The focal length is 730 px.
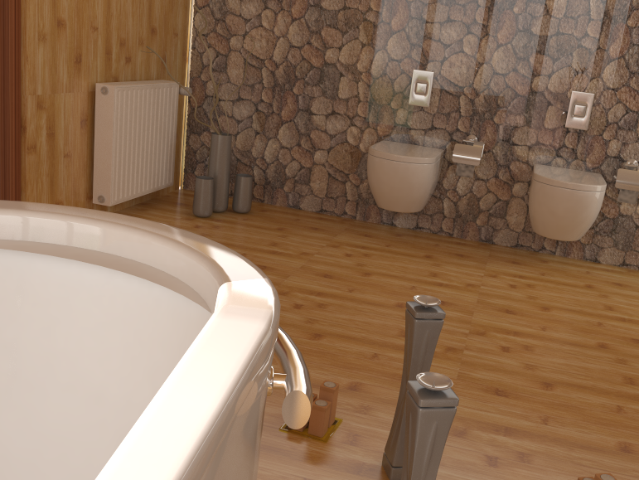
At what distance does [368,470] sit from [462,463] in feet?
0.88

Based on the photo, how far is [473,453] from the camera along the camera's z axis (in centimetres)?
202

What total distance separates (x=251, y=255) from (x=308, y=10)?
5.21 ft

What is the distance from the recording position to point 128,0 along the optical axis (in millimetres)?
3818

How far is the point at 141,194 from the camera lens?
4043 millimetres

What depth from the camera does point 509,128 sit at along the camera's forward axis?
161 inches

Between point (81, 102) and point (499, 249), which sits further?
point (499, 249)

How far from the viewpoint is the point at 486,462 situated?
1982 millimetres

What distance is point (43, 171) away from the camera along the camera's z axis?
134 inches

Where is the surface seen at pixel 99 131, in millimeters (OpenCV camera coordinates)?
(-1079, -534, 3677)

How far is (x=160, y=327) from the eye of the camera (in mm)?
1280

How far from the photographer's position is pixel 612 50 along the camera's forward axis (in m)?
3.85

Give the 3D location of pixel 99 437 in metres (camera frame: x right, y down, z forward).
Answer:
(-0.40, 0.36, 1.35)

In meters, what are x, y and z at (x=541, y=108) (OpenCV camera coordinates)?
(1.23, -0.73, 4.02)

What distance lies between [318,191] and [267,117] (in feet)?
1.79

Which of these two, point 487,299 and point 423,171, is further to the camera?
point 423,171

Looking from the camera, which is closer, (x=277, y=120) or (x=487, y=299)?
(x=487, y=299)

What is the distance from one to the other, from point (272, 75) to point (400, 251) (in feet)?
4.46

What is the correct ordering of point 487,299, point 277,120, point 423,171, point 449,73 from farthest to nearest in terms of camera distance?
point 277,120 > point 449,73 > point 423,171 > point 487,299

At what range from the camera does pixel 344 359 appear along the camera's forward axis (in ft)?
8.29

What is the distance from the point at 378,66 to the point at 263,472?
9.50 feet

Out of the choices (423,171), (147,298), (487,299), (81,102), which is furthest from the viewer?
(423,171)

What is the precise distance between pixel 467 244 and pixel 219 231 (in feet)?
4.64
